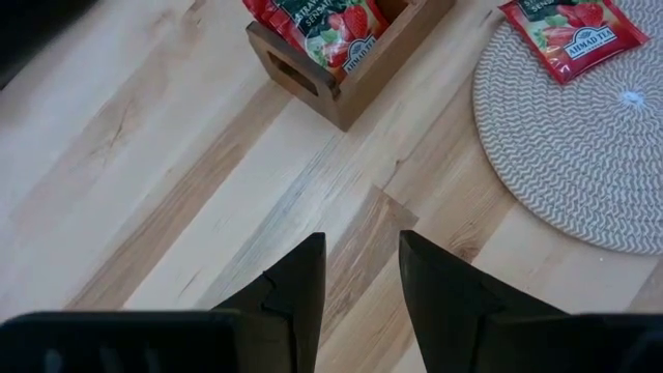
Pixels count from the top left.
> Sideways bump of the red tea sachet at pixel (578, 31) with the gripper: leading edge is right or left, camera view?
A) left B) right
B
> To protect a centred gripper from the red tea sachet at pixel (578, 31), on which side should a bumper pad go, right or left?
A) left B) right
B
